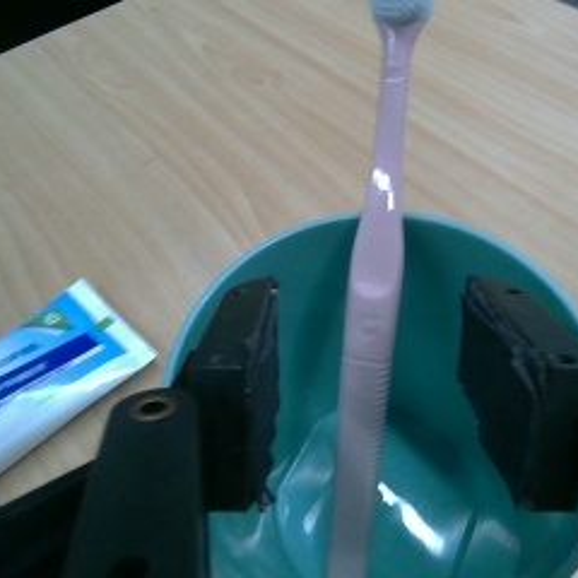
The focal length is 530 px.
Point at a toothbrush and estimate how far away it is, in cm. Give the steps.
Position in the image: (374, 299)
Opposite edges: (347, 286), (399, 290)
Apparent size = √((399 − 347)² + (290 − 286)²) = 52 px
Actual size ≈ 1.2 cm
Depth = focal length × actual size ÷ apparent size = 530 × 1.2 ÷ 52 = 12.2 cm
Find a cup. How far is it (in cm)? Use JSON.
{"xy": [299, 258], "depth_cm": 12.8}
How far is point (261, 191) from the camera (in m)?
0.273
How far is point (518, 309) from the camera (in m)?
0.086
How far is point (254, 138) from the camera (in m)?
0.297
